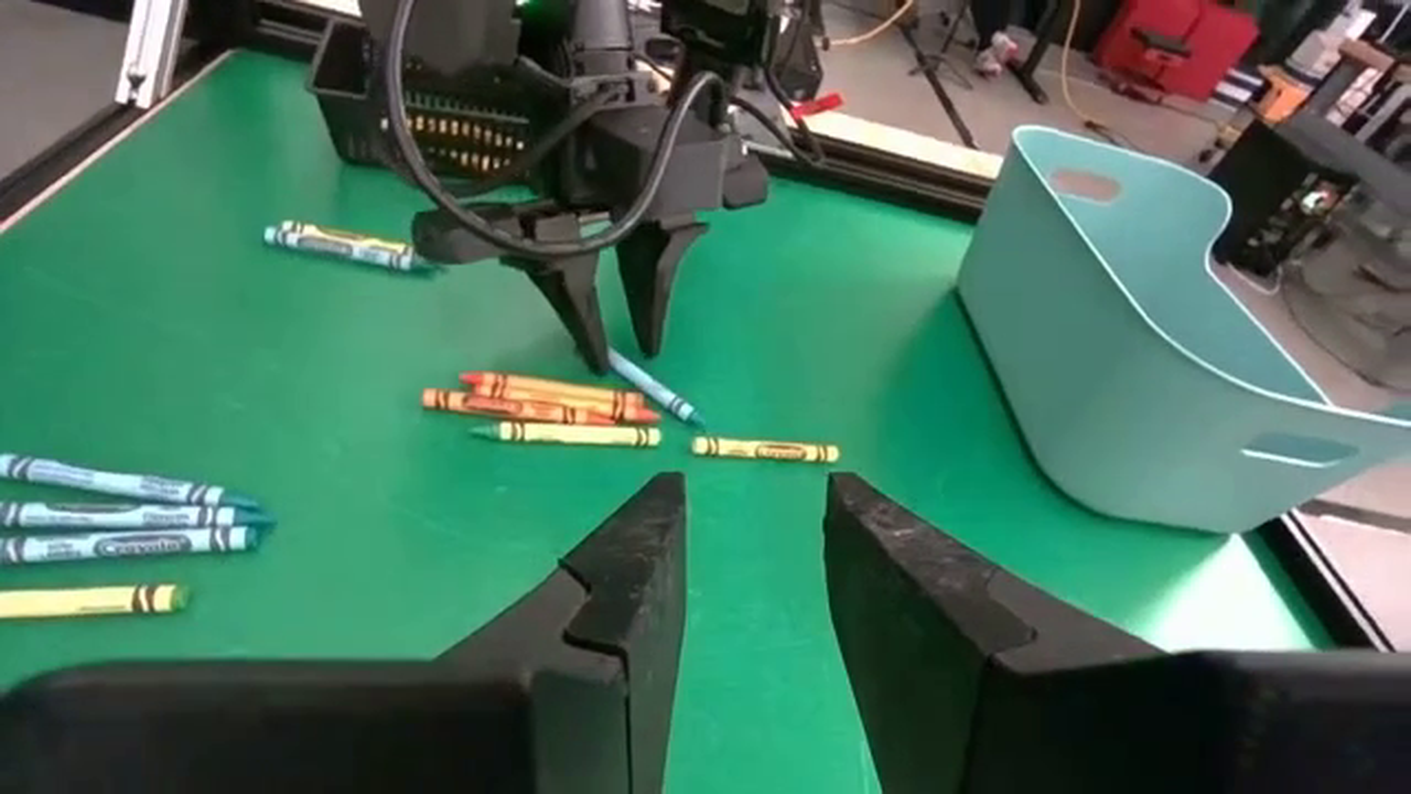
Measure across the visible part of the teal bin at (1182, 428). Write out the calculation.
Physical size ≈ 26.0 cm
Edge pixels: (998, 178), (1288, 507)
Apparent size = √((1288 − 998)² + (507 − 178)²) = 439 px
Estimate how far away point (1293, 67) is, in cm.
420.6
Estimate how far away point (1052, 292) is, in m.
0.419
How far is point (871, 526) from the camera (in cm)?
8.8
